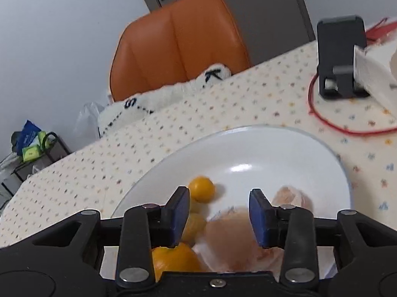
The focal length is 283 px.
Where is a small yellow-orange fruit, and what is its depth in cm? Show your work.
Pixel: (202, 187)
Edge pixels: (199, 176), (205, 203)
Apparent size = √((205 - 199)² + (203 - 176)²) = 28 px
True size ≈ 2.6 cm
Depth = focal length · true size / apparent size = 283 · 2.6 / 28 = 26.3 cm
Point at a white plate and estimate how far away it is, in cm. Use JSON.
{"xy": [284, 149], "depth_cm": 24.1}
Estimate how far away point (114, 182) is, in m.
0.374
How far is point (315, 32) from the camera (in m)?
1.661
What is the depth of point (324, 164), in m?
0.201
